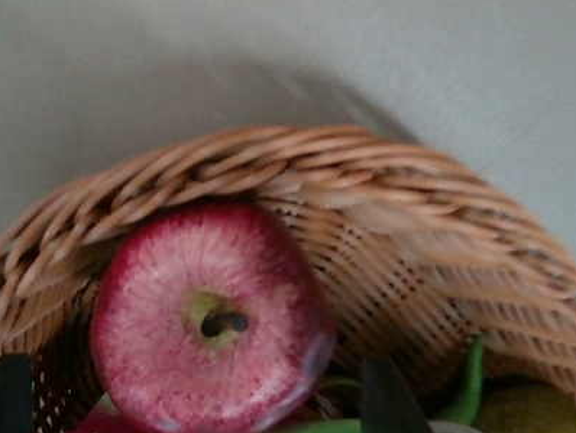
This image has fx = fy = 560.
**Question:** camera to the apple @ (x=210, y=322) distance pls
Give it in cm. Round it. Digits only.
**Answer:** 16

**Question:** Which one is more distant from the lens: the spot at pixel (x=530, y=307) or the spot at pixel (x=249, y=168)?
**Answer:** spot at pixel (x=530, y=307)

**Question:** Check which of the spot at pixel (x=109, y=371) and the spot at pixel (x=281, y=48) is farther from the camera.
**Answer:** spot at pixel (x=281, y=48)

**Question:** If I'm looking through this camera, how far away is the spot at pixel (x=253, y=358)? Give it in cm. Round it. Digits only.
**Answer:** 16

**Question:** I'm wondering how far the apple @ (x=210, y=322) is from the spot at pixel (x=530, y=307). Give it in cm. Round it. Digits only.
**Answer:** 13

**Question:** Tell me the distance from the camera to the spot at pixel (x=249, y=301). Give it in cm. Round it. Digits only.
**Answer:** 16

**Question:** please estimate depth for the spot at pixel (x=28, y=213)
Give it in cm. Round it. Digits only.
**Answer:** 16

